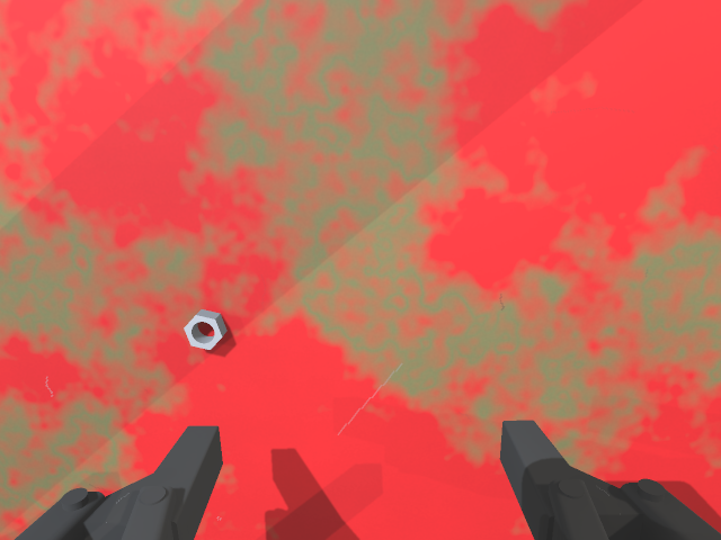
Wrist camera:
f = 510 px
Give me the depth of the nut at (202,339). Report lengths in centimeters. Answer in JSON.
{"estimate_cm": 14.5}
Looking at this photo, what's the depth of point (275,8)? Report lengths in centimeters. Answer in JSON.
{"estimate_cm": 12.4}
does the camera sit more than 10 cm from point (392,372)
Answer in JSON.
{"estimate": true}
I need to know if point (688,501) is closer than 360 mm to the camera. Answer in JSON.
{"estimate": true}
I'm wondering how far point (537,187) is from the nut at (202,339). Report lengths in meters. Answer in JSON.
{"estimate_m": 0.102}
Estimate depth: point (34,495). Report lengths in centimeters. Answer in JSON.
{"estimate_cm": 16.5}
